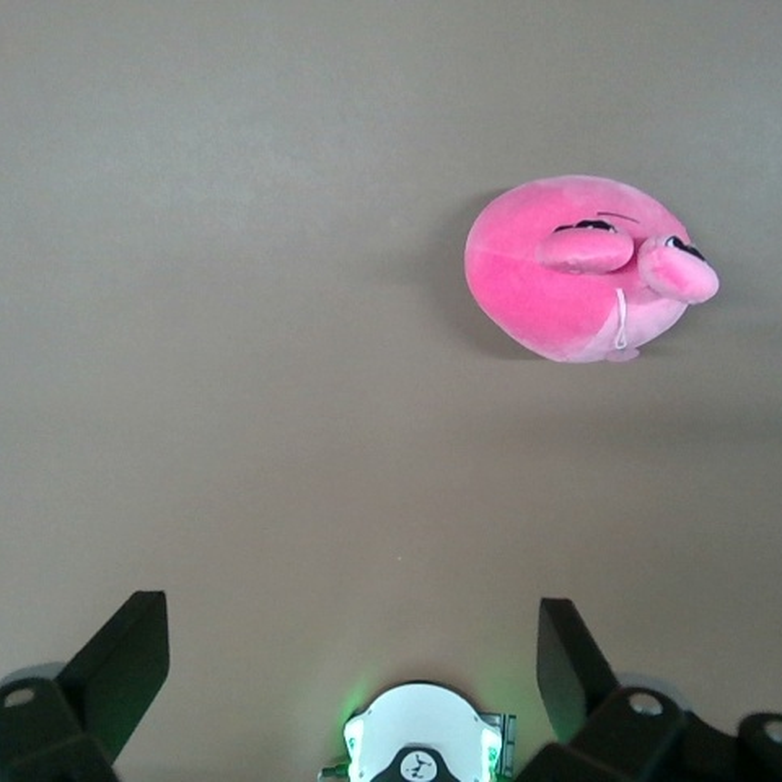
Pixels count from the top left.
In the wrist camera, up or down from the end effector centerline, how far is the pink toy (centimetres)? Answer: up by 12.7 cm
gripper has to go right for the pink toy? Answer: yes
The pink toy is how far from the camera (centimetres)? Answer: ~42.9 cm
